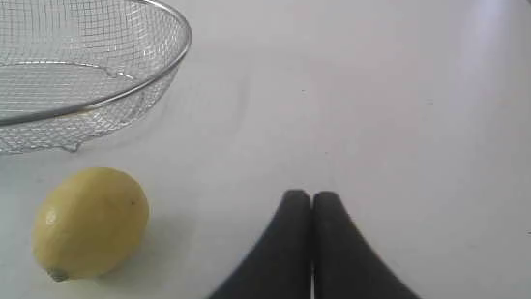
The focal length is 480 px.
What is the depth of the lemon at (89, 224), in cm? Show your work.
Physical span ~ 5.4 cm
Edge pixels: (55, 190), (124, 259)
Span in the image = sqrt((124 - 55)**2 + (259 - 190)**2) = 98 px
Depth = focal length * physical span / span in the image = 480 * 5.4 / 98 = 26.4 cm
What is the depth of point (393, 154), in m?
0.374
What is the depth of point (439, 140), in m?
0.389
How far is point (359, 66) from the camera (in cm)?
48.2
